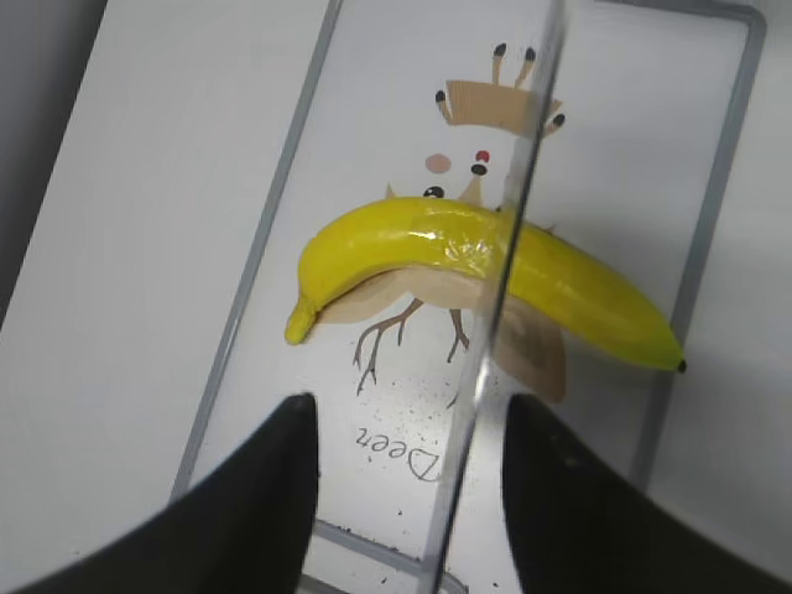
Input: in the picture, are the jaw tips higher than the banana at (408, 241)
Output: no
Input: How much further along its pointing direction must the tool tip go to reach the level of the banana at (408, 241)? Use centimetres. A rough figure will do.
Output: 16
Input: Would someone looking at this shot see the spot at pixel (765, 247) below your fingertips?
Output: no
